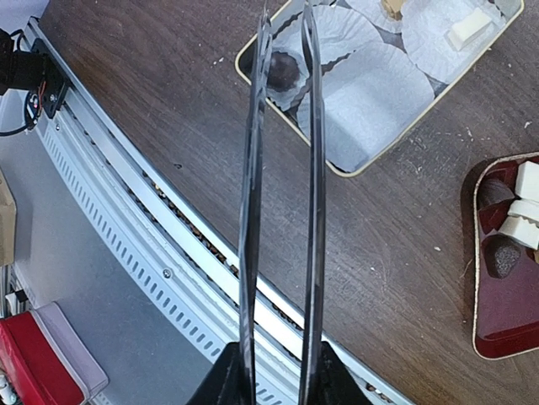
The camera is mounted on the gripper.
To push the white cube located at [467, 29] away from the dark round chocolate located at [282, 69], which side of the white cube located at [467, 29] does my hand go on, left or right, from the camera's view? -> Left
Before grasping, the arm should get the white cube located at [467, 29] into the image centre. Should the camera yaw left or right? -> Right
